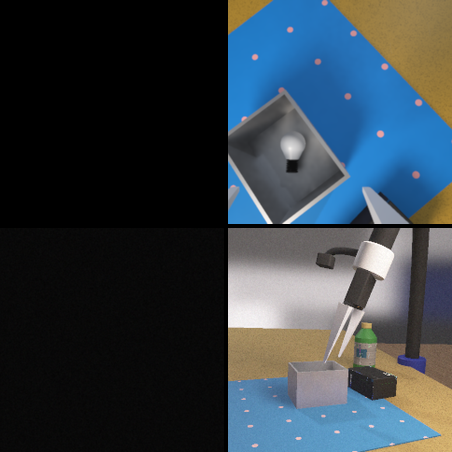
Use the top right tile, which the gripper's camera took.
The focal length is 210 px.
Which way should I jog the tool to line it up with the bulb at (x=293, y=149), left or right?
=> left
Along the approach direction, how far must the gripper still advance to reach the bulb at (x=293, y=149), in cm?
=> 5.6cm
